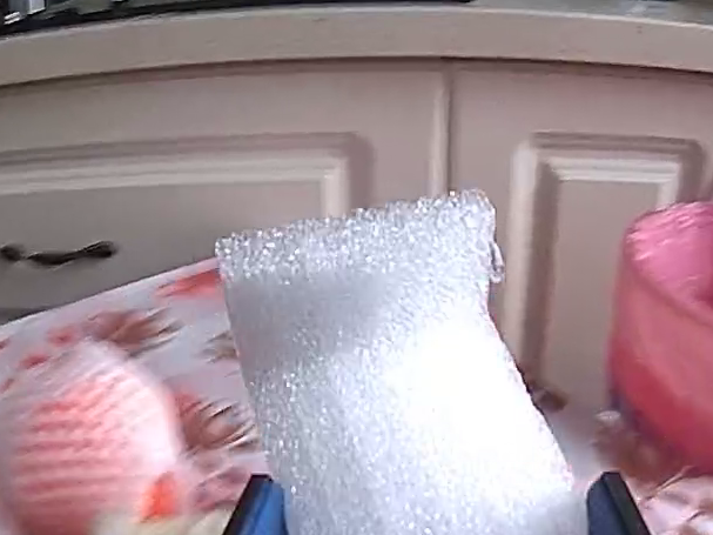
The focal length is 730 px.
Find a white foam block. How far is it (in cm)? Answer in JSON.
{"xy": [437, 503], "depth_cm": 12.0}
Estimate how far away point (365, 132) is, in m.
0.586
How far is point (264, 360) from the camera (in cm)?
13.2
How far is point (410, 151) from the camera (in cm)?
59.7
